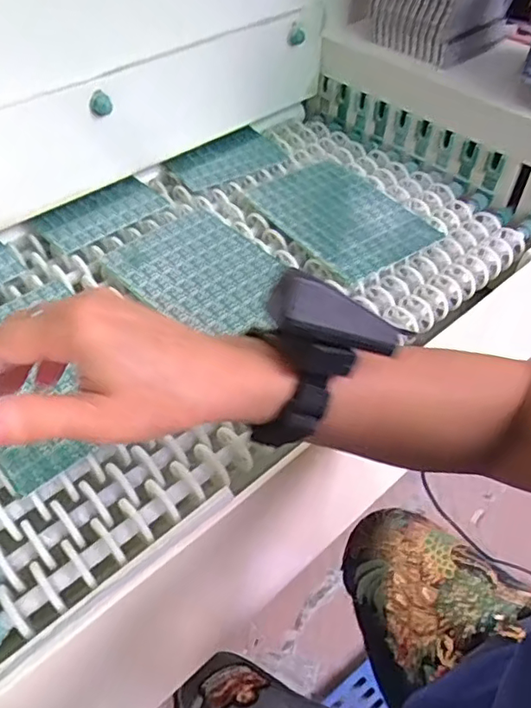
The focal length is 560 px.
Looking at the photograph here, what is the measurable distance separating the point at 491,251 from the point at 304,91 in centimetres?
39.1

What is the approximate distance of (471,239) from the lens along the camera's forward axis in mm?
636

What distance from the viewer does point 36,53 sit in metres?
0.96

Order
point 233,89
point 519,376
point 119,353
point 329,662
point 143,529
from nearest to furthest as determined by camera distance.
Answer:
point 119,353, point 519,376, point 143,529, point 233,89, point 329,662

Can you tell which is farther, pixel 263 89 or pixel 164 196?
pixel 263 89

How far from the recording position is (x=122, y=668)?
1.980 feet

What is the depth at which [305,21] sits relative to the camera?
730mm

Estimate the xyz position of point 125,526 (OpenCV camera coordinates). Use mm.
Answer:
(-103, 128, 414)

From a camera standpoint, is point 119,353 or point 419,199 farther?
point 419,199

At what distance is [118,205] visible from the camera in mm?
663

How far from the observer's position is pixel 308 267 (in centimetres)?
60.9

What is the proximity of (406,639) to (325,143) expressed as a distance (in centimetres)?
62.8

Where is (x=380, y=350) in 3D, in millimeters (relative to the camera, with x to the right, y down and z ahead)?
(59, -2, 287)

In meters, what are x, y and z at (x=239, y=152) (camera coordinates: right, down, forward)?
(-0.034, -0.265, 0.737)

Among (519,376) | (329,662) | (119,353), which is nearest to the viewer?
(119,353)

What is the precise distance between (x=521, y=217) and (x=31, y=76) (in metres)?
0.85

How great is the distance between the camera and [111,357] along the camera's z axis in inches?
9.49

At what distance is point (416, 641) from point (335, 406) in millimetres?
416

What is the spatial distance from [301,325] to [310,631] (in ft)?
3.71

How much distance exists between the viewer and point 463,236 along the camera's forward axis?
2.089 feet

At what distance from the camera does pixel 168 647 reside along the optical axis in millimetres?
630

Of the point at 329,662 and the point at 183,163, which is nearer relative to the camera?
the point at 183,163

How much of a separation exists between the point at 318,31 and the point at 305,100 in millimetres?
98
